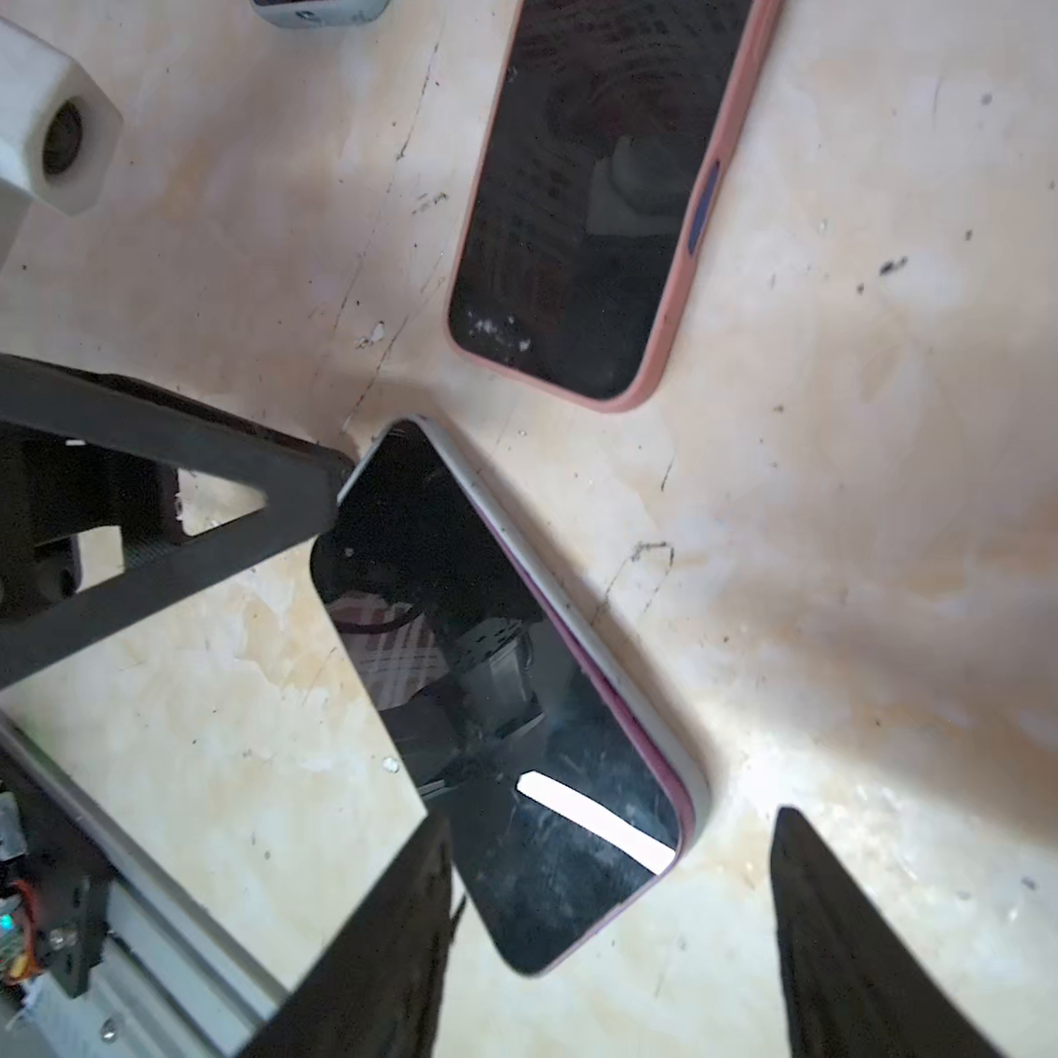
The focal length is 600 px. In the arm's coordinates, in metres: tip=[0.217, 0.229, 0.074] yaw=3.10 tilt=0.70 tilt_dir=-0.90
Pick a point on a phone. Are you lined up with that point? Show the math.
Phone: pixel (554, 771)
Going straight down, the gripper lands at: (721, 734)
Error right in the image ≈ -0.043 m
Error up in the image ≈ -0.012 m
Image right, in the arm's axes = (cos(yaw), sin(yaw)) = (cos(3.10), sin(3.10)) = (-0.999, 0.042)
Image up, in the arm's axes = (-sin(yaw), cos(yaw)) = (-0.042, -0.999)
Move = error right × image right + error up × image up = -0.043 × (-0.999, 0.042) + (-0.012) × (-0.042, -0.999) = (0.043, 0.010) m
Target = tip + move = (0.217, 0.229) + (0.043, 0.010) = (0.260, 0.239) m
Distance to move = √(0.043² + 0.010²) = 0.044 m
Lined up (within 0.02 m)? 0.044 ≥ 0.02, so no
